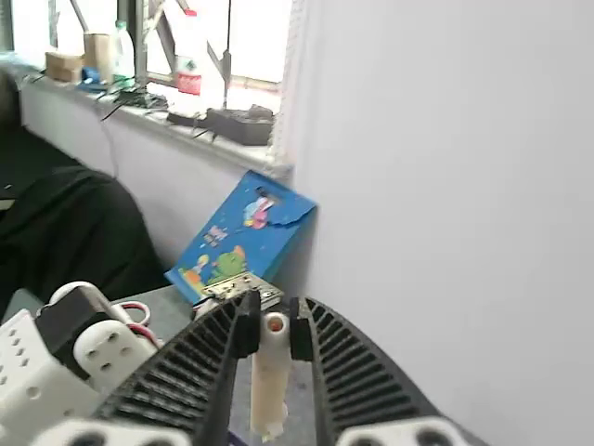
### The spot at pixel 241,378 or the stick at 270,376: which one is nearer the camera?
stick at 270,376

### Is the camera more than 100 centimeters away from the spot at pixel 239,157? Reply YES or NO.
NO

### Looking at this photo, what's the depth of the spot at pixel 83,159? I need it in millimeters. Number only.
1485

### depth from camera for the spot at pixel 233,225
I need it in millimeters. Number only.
775

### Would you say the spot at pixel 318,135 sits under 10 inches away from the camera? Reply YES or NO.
NO

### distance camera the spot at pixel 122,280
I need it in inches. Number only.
32

